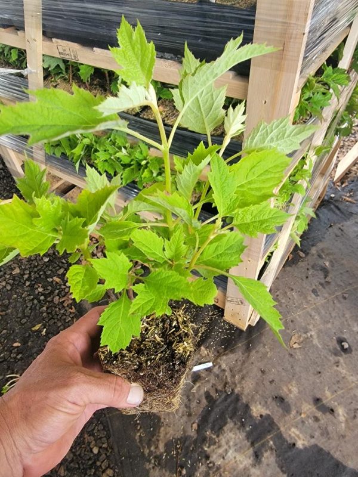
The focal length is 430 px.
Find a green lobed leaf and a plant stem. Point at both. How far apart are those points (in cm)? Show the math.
Green lobed leaf: pixel (218, 68), depth ~ 42.4 cm
Plant stem: pixel (165, 159), depth ~ 45.8 cm
Difference in the image plane ~ 9.8 cm
Depth difference = 45.8 - 42.4 = 3.4 cm
Total distance = sqrt(difference in the image plane**2 + depth difference**2) = sqrt(9.8**2 + 3.4**2) = 10.4 cm
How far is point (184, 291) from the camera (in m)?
0.469
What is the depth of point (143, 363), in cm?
65.8
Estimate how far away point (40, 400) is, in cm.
65.2
